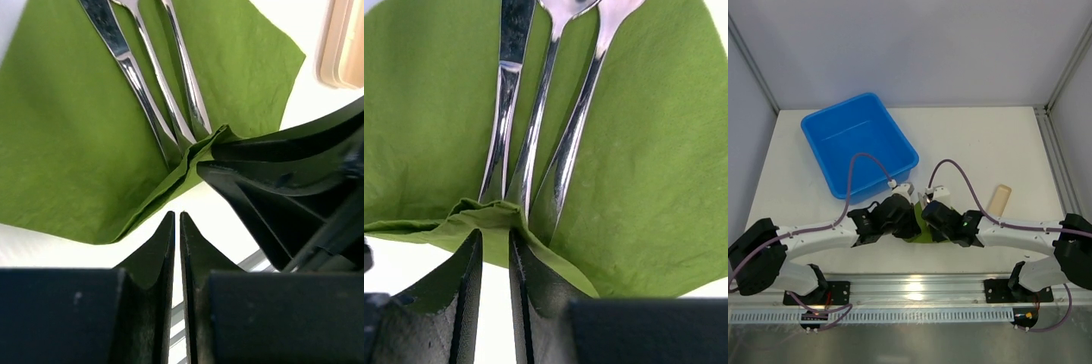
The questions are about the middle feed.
[request] Is the gripper to the left of the utensils at column 535, row 113 in the image? Answer yes or no.
[reply] yes
[request] What forward advance puts the fingertips level with the utensils at column 535, row 113, in m? Round it. Digits only.
[reply] 0.05
